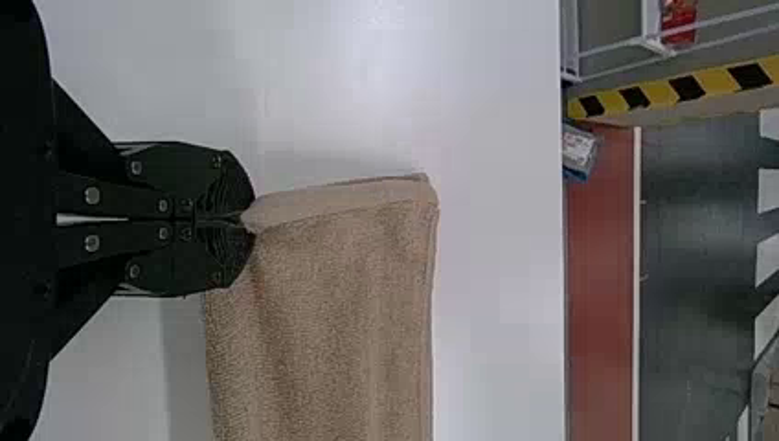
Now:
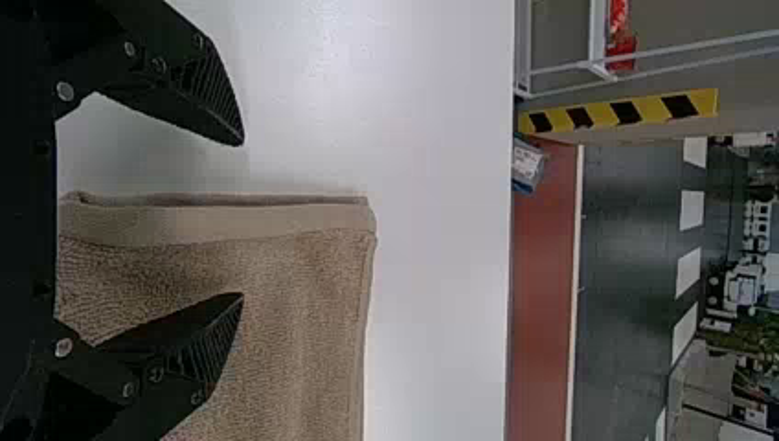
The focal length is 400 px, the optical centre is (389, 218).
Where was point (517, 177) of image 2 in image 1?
[568, 164]
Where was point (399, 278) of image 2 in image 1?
[459, 257]
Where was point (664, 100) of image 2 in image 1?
[730, 71]
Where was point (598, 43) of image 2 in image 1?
[652, 16]
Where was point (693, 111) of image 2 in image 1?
[766, 80]
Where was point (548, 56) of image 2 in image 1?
[597, 35]
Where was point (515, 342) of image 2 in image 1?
[574, 334]
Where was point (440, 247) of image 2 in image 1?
[495, 228]
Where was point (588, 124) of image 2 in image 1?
[645, 103]
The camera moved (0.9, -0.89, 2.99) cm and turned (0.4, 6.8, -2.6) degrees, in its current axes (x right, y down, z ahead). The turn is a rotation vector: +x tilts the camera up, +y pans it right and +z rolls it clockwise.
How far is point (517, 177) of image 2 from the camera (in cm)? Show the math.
In image 1: (568, 164)
Lens distortion: small
With the camera's turn undone = (568, 164) rotated by (-0.4, -6.8, 2.6) degrees = (516, 176)
Disparity in x = 516 - 517 = -1 px, too small to triangulate
Depth by eye ≈ 189.8 cm
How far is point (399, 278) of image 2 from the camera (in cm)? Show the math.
In image 1: (459, 257)
Lens distortion: small
With the camera's turn undone = (459, 257) rotated by (-0.4, -6.8, 2.6) degrees = (409, 261)
Disparity in y = 261 - 278 = -17 px
Pixels from centre = 261 - 218 = 43 px
Depth = (focal length × move down - pixels from centre × move ahead) / disparity = (400 × (-0.89) - 43 × 2.99) / (-17) = (-356 - 128.57) / (-17) = -484.57 / (-17) = 28.5 cm
